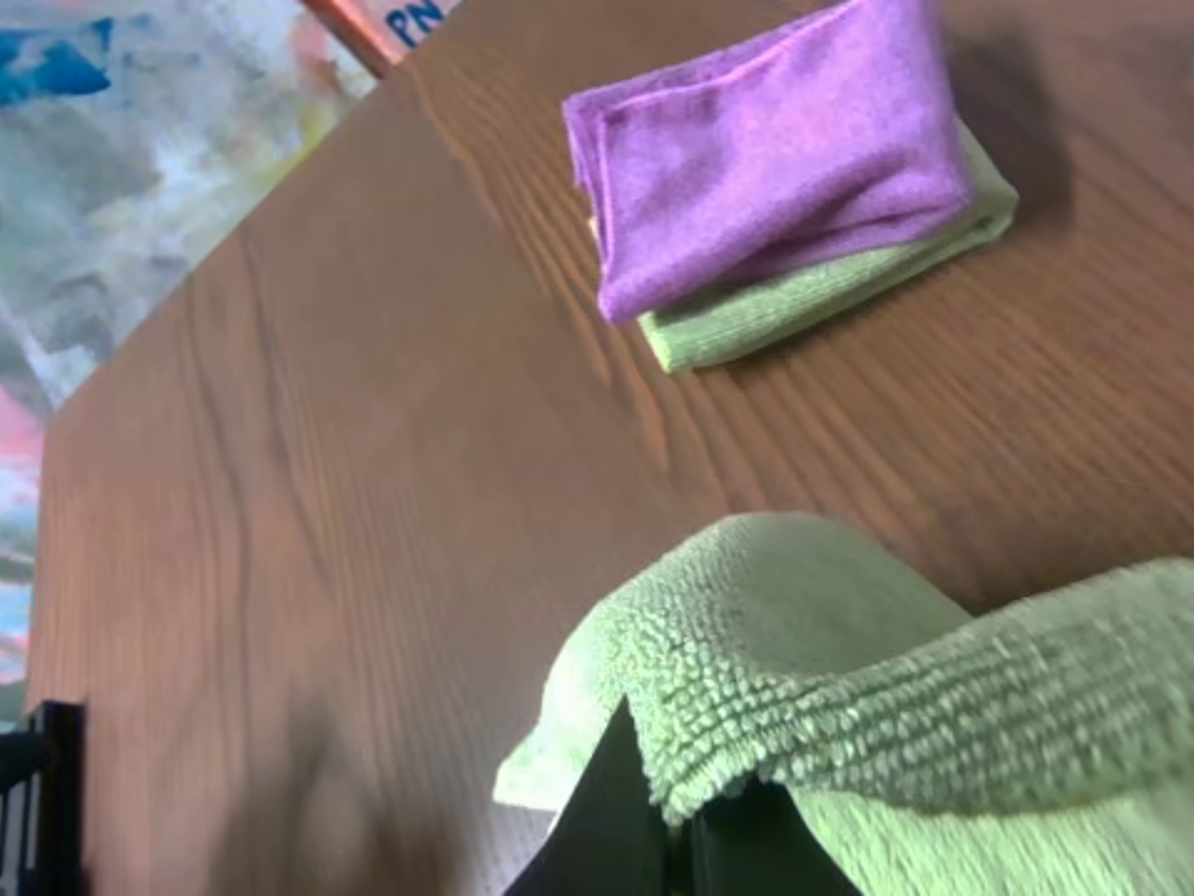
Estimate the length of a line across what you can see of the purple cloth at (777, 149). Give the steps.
Physical size: about 14.3 cm
Edges: (594, 201), (951, 100)
Apparent size = sqrt((951 - 594)^2 + (201 - 100)^2) = 371 px
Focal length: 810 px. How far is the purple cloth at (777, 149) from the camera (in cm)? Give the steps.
Distance from the camera = focal length * physical size / apparent size = 810 * 14.3 / 371 = 31.2 cm
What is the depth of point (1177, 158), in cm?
28.3
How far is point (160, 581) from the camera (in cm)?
50.8
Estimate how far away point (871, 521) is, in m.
0.284
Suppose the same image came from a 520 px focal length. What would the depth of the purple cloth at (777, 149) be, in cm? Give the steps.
Distance from the camera = focal length * physical size / apparent size = 520 * 14.3 / 371 = 20.0 cm
